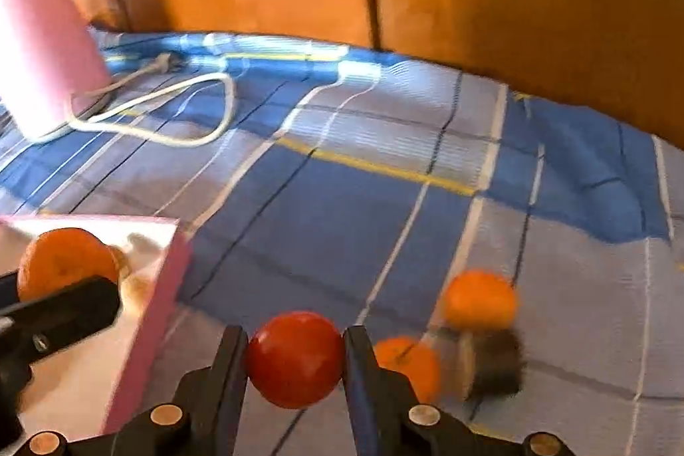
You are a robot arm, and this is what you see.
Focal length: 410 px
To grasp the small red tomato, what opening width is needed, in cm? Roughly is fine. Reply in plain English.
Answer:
Around 3 cm across.
